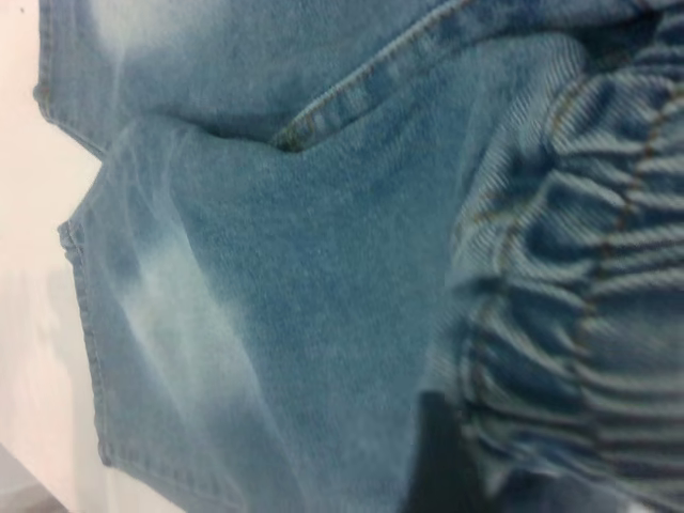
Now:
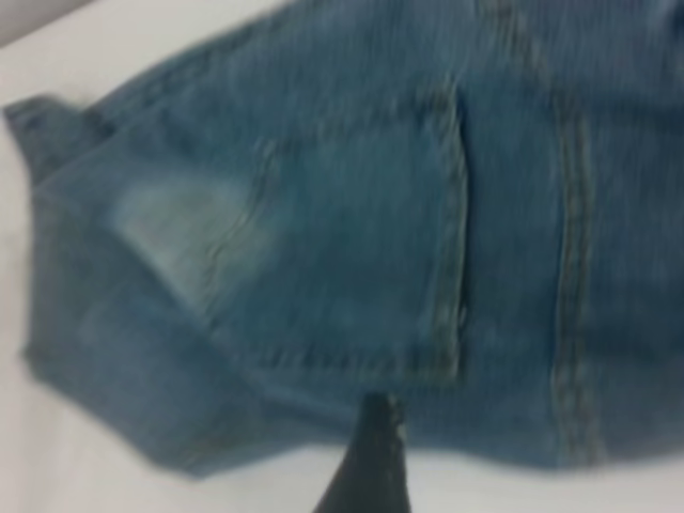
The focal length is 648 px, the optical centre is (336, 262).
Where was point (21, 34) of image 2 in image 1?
out of view
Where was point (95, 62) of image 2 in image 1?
out of view
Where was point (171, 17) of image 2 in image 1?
out of view
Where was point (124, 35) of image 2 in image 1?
out of view
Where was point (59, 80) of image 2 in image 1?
out of view
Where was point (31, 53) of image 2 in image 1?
out of view
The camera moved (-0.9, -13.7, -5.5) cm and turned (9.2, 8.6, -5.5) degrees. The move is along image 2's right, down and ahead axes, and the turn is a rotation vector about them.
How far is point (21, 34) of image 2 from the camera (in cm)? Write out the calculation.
Match in image 1: out of view, so can't triangulate
Estimated depth ≈ 57.5 cm
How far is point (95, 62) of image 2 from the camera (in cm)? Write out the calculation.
Match in image 1: out of view, so can't triangulate
Estimated depth ≈ 48.7 cm
